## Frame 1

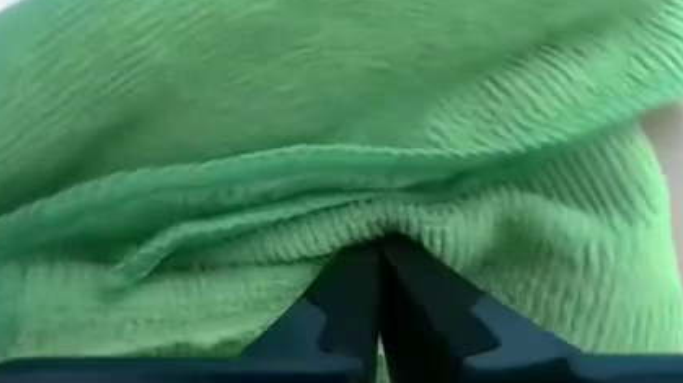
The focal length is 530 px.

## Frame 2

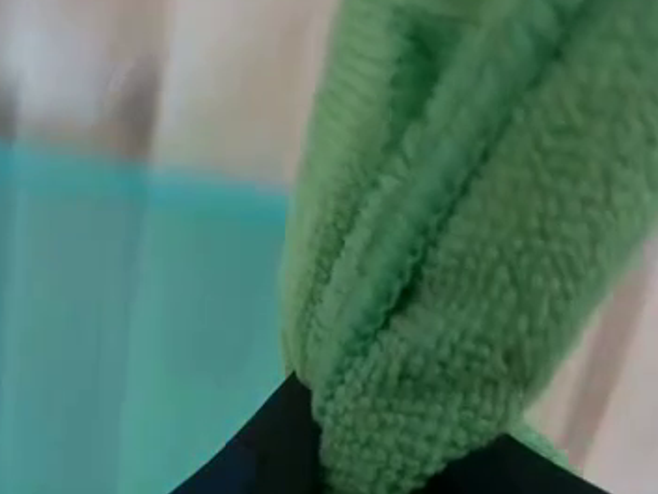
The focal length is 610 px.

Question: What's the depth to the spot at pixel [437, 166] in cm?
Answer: 8.3 cm.

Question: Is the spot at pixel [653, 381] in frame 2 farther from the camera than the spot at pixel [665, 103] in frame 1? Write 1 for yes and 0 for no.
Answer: 1

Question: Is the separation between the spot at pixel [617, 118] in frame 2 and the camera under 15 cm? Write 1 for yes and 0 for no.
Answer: 1

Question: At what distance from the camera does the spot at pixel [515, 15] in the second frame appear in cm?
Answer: 8.1 cm.

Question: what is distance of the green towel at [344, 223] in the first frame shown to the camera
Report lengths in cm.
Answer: 9.9 cm.

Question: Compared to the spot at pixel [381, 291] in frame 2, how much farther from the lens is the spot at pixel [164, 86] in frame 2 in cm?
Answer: 11.0 cm.

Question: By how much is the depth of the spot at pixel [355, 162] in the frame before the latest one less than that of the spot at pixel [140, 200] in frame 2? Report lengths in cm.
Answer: 10.3 cm.

